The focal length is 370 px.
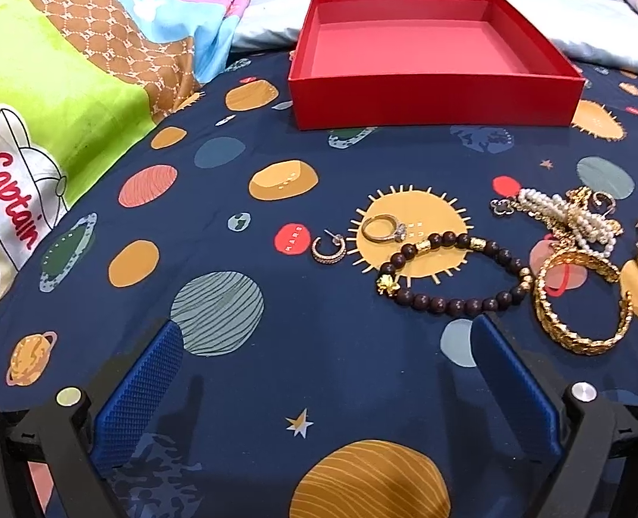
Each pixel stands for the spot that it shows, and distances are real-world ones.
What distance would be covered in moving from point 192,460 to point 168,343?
5.6 cm

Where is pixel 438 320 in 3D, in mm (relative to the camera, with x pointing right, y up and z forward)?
(53, -29, 156)

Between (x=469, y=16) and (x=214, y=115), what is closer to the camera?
(x=214, y=115)

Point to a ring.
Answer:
(379,229)

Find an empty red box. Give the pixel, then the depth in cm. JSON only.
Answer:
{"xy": [434, 101], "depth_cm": 24.4}

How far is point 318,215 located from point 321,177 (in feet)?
0.121

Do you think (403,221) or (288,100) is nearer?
(403,221)

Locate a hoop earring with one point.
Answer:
[326,250]

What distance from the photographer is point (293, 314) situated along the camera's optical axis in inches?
6.61

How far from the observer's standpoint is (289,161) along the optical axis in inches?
9.94

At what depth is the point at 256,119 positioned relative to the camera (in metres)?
0.301

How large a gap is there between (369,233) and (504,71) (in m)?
0.262

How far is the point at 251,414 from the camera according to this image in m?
0.137

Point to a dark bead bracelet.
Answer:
[449,298]

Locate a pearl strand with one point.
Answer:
(568, 216)

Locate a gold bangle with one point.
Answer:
(579, 340)

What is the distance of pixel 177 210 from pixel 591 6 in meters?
1.103

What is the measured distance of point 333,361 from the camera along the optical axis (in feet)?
0.493

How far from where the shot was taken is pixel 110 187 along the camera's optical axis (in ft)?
0.858

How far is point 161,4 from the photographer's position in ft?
1.355

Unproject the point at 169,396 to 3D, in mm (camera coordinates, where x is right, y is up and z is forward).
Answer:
(-65, -62, 143)

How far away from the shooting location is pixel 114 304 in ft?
0.588

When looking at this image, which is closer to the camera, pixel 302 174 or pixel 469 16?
pixel 302 174
